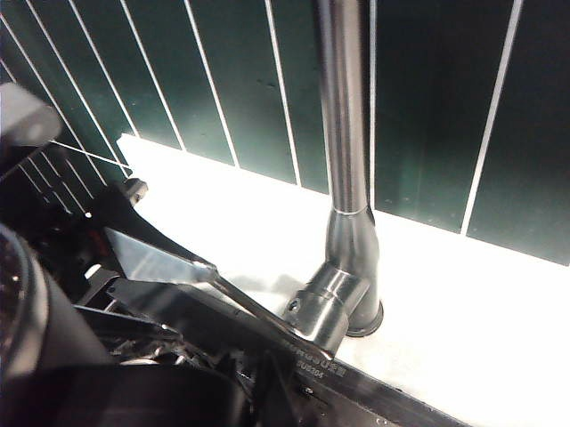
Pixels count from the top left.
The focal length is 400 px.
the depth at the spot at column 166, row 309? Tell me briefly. The depth is 38.1 centimeters.
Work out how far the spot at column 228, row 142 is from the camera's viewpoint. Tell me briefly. Roughly 41.3 centimeters.
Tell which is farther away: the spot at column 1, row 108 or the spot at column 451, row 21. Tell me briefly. The spot at column 451, row 21 lies farther out.
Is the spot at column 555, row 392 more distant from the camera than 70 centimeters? No
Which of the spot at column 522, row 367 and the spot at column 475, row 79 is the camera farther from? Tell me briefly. That's the spot at column 522, row 367.
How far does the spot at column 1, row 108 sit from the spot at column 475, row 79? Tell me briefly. approx 24.6 centimeters
